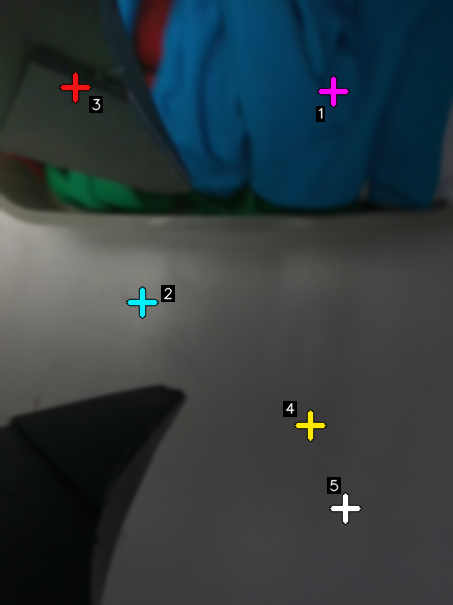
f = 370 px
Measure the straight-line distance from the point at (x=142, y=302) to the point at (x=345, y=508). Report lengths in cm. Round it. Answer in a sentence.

My estimate is 22 cm.

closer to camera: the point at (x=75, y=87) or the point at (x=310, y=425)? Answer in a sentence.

That's the point at (x=75, y=87).

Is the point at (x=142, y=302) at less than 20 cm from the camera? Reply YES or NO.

NO.

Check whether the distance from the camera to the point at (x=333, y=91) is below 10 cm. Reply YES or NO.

NO.

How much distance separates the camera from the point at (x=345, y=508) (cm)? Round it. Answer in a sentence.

That's 26 cm.

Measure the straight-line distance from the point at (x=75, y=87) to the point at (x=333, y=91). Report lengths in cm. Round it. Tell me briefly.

Close to 16 cm.

